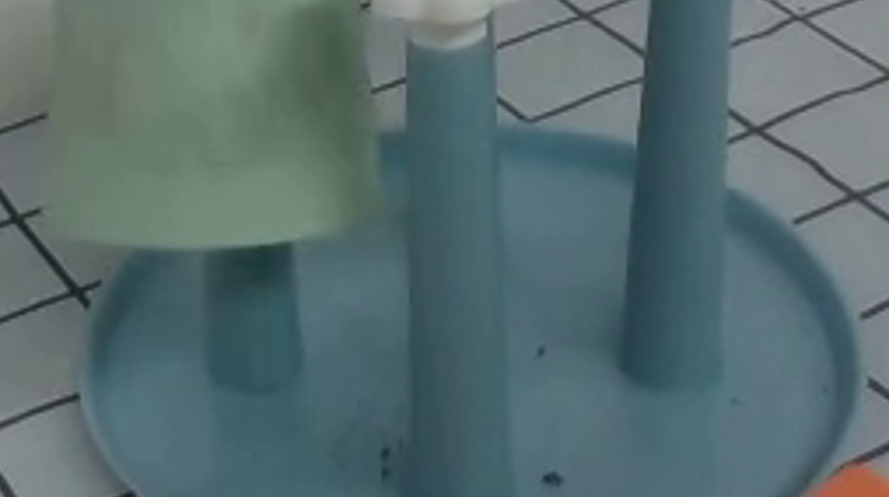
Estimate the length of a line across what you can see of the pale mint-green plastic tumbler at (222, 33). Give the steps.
True size ≈ 7.1 cm
Opposite edges: (54, 33), (362, 33)
Apparent size = 362 - 54 = 308 px
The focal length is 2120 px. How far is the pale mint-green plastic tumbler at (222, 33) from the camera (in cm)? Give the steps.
Distance = focal length × true size / apparent size = 2120 × 7.1 / 308 = 48.9 cm
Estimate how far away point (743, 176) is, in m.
0.610
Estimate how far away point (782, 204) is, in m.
0.597
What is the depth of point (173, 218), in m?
0.491
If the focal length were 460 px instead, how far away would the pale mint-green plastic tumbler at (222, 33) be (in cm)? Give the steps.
Distance = focal length × true size / apparent size = 460 × 7.1 / 308 = 10.6 cm
